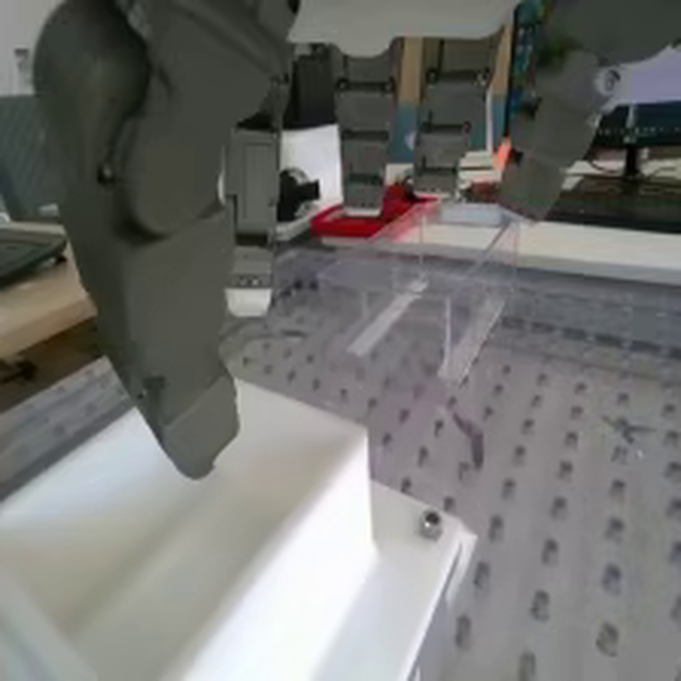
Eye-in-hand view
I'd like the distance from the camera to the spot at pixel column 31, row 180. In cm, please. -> 130.5
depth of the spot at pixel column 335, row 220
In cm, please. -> 88.1
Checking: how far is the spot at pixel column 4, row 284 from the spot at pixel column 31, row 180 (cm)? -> 78.9
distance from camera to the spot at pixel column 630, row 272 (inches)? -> 24.8
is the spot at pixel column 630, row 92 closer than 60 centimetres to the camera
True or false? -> False.
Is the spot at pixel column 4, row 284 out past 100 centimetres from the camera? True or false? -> False.
